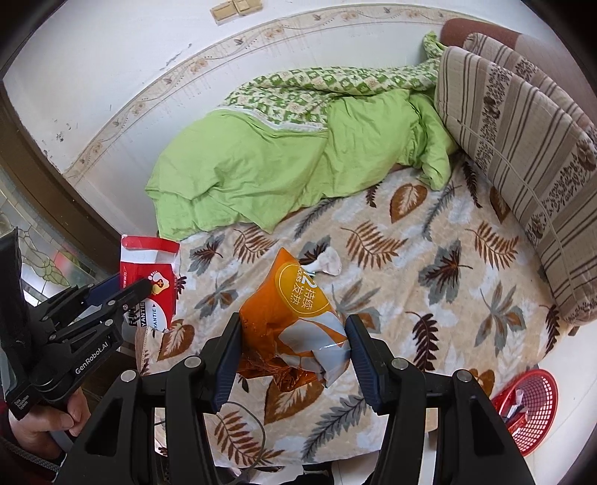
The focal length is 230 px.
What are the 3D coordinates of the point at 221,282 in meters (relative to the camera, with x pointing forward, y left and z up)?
(0.640, 0.213, -0.074)

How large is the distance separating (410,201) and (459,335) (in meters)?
0.40

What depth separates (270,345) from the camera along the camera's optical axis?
0.10m

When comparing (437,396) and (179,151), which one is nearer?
(437,396)

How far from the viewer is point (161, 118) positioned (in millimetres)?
684

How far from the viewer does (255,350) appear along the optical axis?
4.10 inches

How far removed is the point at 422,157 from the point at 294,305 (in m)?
0.73

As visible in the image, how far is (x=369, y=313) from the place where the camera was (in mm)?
467

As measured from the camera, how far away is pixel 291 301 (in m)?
0.11

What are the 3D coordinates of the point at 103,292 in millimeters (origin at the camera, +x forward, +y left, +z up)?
(160, 181, -34)

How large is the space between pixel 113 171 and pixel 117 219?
28.4 centimetres

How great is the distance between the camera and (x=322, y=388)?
0.40 meters

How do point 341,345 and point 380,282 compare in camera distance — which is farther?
point 380,282

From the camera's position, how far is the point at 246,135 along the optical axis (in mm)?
599

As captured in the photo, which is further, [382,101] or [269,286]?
[382,101]

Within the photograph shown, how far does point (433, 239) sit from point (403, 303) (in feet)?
0.62

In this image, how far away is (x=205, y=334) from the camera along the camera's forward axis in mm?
555
